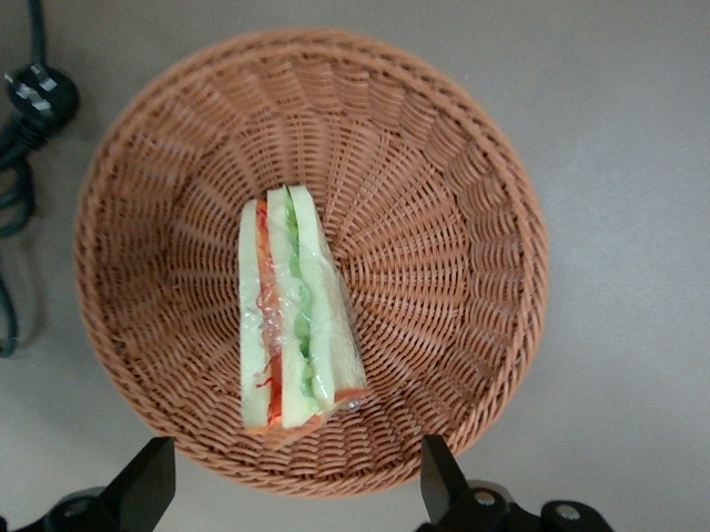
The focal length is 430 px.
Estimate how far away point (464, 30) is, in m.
0.281
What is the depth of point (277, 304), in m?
0.228
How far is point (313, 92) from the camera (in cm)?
26.8
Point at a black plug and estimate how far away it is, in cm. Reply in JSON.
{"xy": [39, 94], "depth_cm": 28.3}
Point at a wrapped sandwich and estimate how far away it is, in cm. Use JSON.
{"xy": [291, 333], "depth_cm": 21.7}
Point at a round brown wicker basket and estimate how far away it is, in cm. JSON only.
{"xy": [444, 222], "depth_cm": 29.0}
